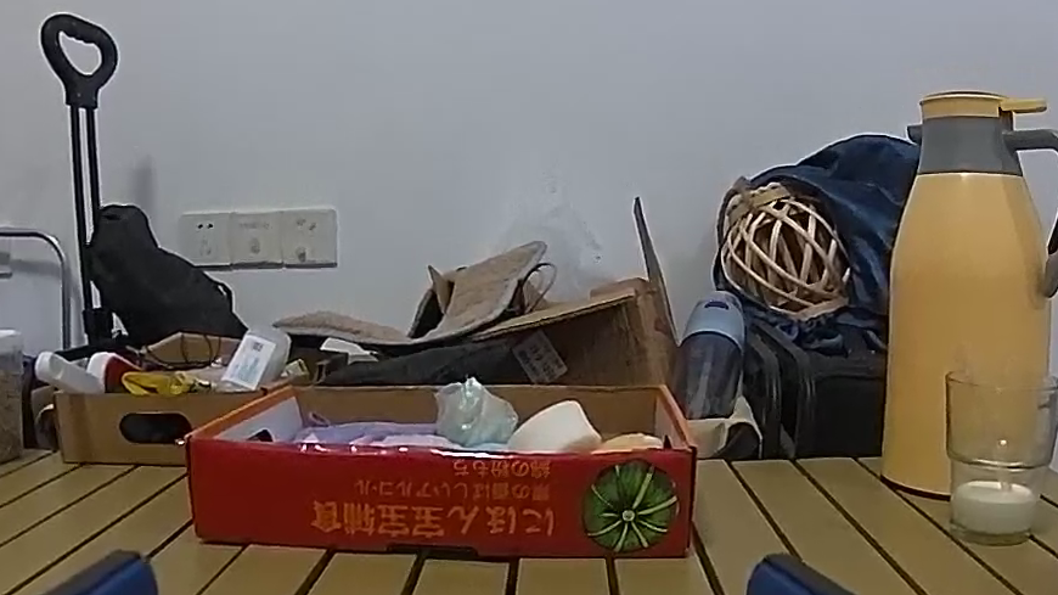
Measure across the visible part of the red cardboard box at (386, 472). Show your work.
True size ≈ 32.2 cm
Endpoints: (189, 472), (693, 472)
Apparent size = 693 − 189 = 504 px
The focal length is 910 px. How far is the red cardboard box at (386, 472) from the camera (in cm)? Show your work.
Depth = focal length × true size ÷ apparent size = 910 × 32.2 ÷ 504 = 58.1 cm
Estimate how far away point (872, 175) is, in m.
1.111
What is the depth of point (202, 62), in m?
1.363
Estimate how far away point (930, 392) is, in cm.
61.8
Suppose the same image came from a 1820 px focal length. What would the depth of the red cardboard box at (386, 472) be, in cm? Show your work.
Depth = focal length × true size ÷ apparent size = 1820 × 32.2 ÷ 504 = 116.3 cm
